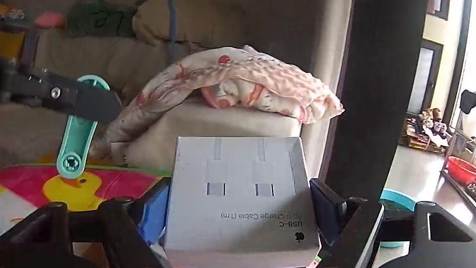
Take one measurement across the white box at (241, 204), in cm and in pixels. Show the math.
Physical span ≈ 5.4 cm
Endpoints: (169, 204), (311, 204)
Apparent span = 311 - 169 = 142 px
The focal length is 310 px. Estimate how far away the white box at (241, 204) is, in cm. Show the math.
Distance from the camera = focal length · physical span / apparent span = 310 · 5.4 / 142 = 11.8 cm
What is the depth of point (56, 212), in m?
0.08
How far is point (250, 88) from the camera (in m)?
0.59
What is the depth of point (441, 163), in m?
2.50
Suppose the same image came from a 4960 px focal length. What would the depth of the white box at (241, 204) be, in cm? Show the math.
Distance from the camera = focal length · physical span / apparent span = 4960 · 5.4 / 142 = 188.6 cm
